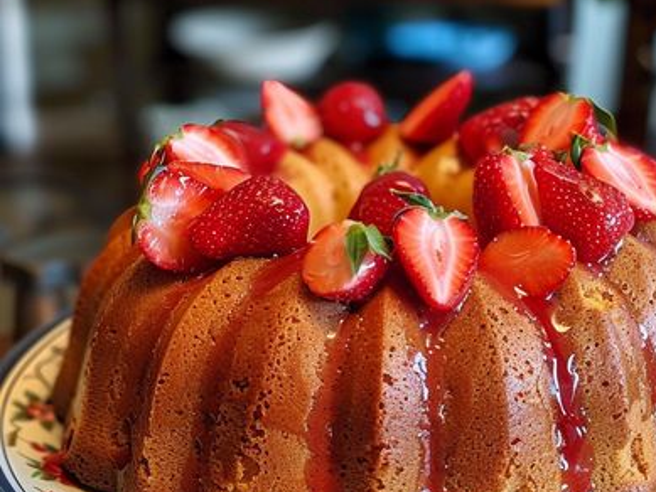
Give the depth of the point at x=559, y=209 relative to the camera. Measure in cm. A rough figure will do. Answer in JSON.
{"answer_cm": 63}
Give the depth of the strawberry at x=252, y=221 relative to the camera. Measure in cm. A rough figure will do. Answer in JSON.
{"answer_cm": 62}
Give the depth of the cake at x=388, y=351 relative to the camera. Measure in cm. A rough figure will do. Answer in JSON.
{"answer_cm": 60}
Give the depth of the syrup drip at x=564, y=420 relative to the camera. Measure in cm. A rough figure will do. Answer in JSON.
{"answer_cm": 62}
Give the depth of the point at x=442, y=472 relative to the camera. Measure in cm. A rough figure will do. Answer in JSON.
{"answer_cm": 61}
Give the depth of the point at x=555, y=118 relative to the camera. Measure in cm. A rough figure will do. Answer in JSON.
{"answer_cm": 70}
